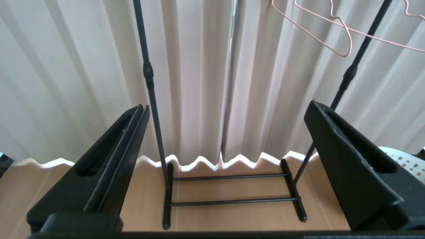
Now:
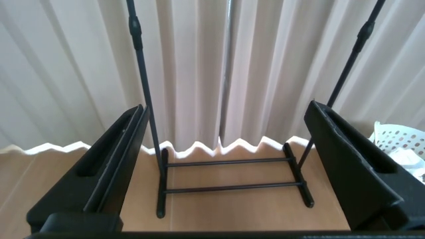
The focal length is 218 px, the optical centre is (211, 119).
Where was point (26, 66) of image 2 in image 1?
[48, 93]
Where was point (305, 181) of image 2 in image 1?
[300, 197]
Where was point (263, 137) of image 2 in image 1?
[262, 153]
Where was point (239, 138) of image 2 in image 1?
[239, 154]
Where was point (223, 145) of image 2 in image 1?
[224, 160]
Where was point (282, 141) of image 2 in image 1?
[280, 157]
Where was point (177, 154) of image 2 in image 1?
[182, 168]
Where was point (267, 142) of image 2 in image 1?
[266, 158]
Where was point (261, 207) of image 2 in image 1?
[259, 221]
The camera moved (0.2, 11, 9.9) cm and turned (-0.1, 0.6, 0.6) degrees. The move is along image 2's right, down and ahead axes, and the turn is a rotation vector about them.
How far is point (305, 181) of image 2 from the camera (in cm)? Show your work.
Match in image 1: (300, 197)
Lens distortion: small
With the camera's turn undone = (300, 197) rotated by (0.1, -0.6, -0.6) degrees = (298, 195)
Disparity in y = 195 - 181 = 14 px
Pixels from centre = 195 - 119 = 76 px
Depth = (focal length * move down - pixels from centre * move ahead) / disparity = (218 * 11 - 76 * 9.9) / 14 = (2398 - 752.4) / 14 = 1645.6 / 14 = 117.5 cm
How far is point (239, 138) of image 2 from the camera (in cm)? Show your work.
Match in image 1: (239, 154)
Lens distortion: small
With the camera's turn undone = (239, 154) rotated by (0.1, -0.6, -0.6) degrees = (237, 153)
Disparity in y = 153 - 138 = 15 px
Pixels from centre = 153 - 119 = 34 px
Depth = (focal length * move down - pixels from centre * move ahead) / disparity = (218 * 11 - 34 * 9.9) / 15 = (2398 - 336.6) / 15 = 2061.4 / 15 = 137.4 cm
